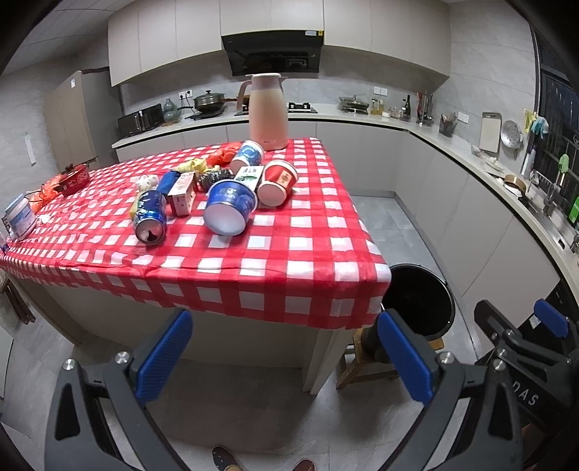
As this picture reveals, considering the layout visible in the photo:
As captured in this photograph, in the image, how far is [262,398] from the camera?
84.3cm

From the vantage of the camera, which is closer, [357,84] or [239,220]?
[239,220]

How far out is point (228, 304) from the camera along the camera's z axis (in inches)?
12.05

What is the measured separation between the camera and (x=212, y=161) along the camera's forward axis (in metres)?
0.574

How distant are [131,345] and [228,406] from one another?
65.9 centimetres

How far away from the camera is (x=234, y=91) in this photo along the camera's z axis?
1.871 m

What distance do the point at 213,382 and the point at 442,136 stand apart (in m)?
2.556

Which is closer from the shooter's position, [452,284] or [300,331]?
[300,331]

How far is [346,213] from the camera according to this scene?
0.389 m

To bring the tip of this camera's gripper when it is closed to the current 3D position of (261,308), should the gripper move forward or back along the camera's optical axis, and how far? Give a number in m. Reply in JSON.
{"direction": "forward", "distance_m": 0.172}

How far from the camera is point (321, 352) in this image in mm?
486

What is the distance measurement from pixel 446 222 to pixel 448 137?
102.0 cm

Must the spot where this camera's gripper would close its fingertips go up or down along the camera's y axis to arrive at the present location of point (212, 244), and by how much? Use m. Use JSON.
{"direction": "up", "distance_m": 0.038}

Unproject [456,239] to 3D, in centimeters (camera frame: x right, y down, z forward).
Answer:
(116.1, -4.9, 114.6)

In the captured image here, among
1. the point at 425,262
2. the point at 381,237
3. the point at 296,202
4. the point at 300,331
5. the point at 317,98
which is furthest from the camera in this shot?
the point at 317,98

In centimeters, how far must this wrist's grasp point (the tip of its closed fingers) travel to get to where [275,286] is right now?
15.4

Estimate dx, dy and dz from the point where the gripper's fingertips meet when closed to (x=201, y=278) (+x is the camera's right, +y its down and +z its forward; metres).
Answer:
(-0.110, 0.008, 0.156)

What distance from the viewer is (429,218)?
146.3 centimetres

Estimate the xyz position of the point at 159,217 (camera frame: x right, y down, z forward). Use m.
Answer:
(-0.202, -0.049, 0.322)

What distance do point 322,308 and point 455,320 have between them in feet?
4.457

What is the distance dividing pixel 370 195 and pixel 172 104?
7.728 ft

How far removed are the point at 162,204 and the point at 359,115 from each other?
2016 millimetres

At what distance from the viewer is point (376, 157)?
1.827 metres

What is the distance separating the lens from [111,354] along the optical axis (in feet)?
3.056

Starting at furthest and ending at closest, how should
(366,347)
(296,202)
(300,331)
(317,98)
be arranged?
(317,98) > (300,331) > (366,347) > (296,202)

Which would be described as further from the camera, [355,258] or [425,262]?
[425,262]

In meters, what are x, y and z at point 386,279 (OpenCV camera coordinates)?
(0.143, 0.045, 0.280)
